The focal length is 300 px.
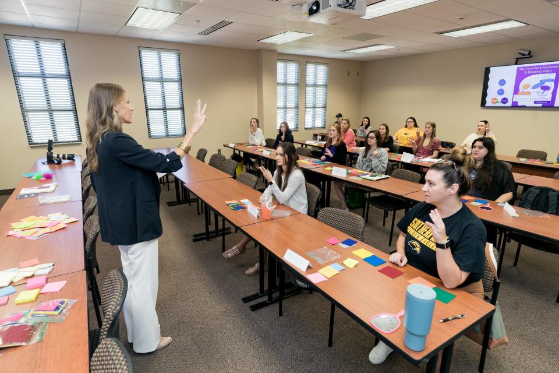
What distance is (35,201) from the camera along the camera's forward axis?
3.15 m

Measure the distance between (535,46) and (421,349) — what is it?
25.9 ft

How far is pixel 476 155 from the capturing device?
3.29 meters

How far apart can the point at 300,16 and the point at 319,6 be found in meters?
1.15

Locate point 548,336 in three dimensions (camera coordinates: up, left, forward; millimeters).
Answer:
(-1139, -2046, 2303)

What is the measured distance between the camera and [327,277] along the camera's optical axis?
173cm

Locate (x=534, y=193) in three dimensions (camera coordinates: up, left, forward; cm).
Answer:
(-7, -259, 308)

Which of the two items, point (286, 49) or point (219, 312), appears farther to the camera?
point (286, 49)

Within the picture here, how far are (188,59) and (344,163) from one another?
466 cm

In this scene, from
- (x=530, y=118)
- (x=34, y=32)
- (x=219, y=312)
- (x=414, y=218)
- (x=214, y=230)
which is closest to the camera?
(x=414, y=218)

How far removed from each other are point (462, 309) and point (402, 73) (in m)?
9.15

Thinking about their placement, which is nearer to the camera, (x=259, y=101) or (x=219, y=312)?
(x=219, y=312)

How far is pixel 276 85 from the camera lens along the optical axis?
8.41 meters

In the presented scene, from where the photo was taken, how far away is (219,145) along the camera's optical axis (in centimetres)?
826

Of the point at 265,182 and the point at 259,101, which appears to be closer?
the point at 265,182

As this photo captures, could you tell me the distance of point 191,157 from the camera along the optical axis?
228 inches

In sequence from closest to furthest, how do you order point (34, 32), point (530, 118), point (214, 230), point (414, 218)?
point (414, 218), point (214, 230), point (34, 32), point (530, 118)

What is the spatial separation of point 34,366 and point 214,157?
4.35 meters

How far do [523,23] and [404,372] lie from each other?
19.7 feet

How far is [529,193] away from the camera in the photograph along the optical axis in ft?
10.2

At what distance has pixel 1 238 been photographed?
223 cm

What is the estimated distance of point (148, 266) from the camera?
1.92 metres

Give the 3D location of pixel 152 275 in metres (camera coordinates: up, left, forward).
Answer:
(-0.58, 0.83, 1.98)
